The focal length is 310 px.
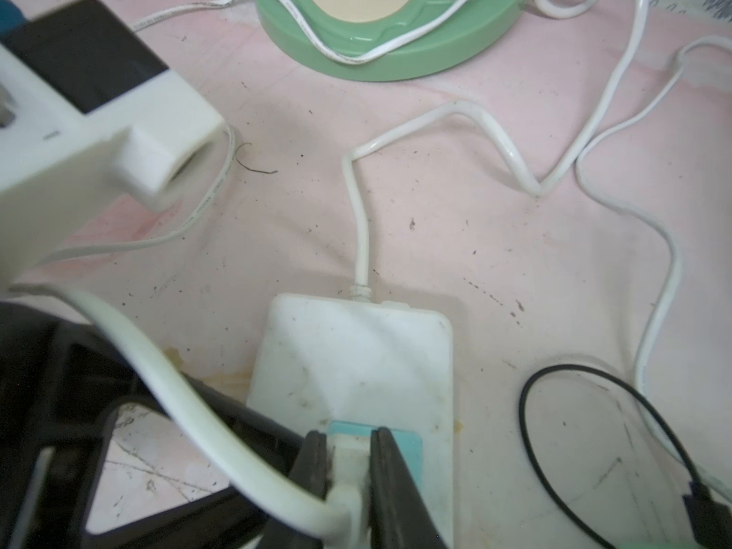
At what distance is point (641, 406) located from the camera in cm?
15.0

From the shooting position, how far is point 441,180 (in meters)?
0.189

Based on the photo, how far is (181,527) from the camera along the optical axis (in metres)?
0.079

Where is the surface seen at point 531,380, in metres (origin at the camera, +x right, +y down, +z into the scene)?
(0.075, 0.045, 0.151)

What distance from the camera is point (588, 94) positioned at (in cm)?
21.7

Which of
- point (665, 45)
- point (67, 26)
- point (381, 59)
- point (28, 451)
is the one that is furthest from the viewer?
point (665, 45)

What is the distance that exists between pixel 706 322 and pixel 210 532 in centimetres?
22.8

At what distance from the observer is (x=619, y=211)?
186 millimetres

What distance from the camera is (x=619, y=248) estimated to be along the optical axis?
0.584 ft

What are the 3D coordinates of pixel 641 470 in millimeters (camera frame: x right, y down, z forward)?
(115, 77, 142)

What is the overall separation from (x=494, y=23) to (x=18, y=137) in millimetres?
240

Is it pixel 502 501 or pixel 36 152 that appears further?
pixel 502 501

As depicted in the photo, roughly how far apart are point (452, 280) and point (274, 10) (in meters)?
0.203

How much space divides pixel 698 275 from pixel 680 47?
0.171 meters

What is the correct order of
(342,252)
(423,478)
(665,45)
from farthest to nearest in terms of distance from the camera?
(665,45) → (342,252) → (423,478)

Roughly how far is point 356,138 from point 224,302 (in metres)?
0.122

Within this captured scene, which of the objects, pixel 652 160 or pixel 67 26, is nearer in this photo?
pixel 67 26

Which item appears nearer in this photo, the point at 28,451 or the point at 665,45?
the point at 28,451

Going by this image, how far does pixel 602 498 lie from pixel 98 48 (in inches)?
9.11

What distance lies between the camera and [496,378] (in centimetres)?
15.2

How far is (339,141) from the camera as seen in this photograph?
0.198m

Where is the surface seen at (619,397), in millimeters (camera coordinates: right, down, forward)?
(114, 52, 152)

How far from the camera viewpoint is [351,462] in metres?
0.077
